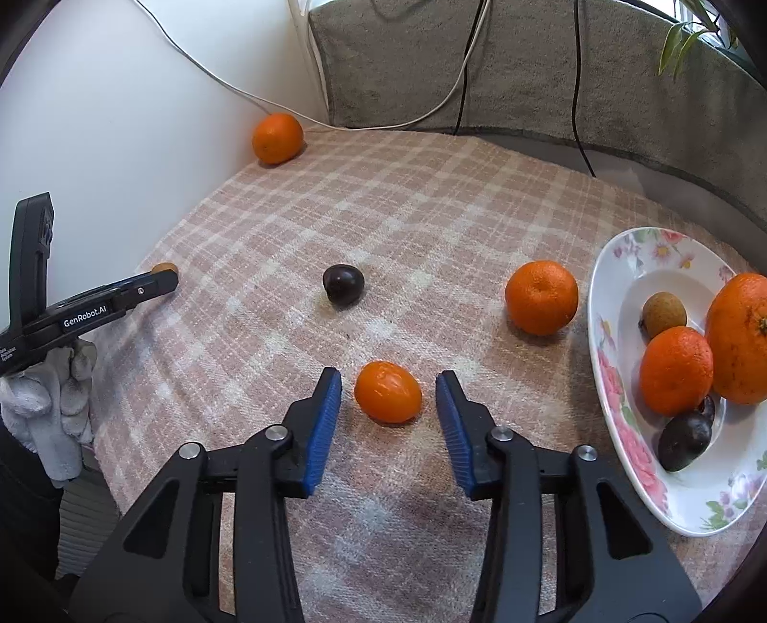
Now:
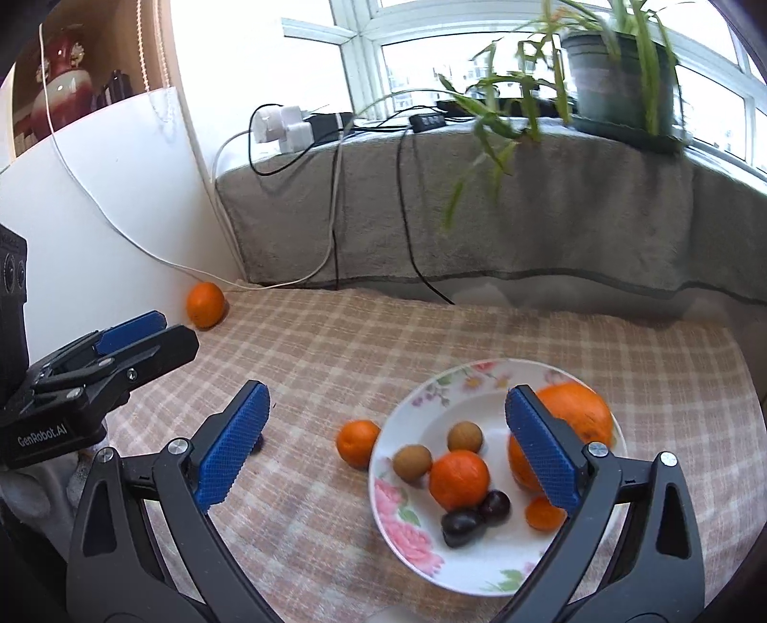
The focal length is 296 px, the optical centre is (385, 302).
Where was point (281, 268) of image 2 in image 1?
[379, 110]
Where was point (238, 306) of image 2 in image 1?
[319, 144]
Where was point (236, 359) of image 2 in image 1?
[319, 190]
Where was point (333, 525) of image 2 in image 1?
hidden
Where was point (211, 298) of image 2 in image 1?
[286, 130]
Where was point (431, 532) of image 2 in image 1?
[647, 446]
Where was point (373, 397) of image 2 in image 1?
[536, 245]
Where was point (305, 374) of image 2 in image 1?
[429, 209]
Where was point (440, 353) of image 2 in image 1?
[600, 218]
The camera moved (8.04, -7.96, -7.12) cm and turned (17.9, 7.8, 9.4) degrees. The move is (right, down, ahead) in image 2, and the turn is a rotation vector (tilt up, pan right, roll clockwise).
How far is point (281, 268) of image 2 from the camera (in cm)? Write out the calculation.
Same point in image 1: (379, 110)
Lens distortion: too large to triangulate
Depth by eye ≈ 46.6 cm
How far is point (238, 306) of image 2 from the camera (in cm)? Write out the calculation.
Same point in image 1: (319, 144)
Lens distortion: too large to triangulate
Depth by eye ≈ 43.4 cm
